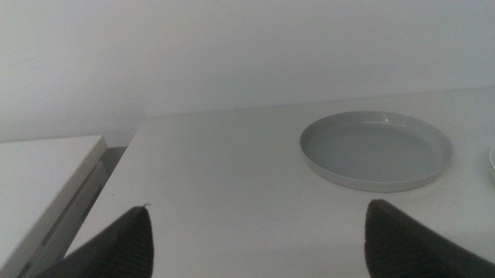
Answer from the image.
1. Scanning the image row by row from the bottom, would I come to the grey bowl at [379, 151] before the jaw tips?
No.
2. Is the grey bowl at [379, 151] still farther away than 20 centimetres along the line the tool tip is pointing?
Yes.
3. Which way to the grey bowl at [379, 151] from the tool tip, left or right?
right
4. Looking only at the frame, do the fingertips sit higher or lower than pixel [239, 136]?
Lower.
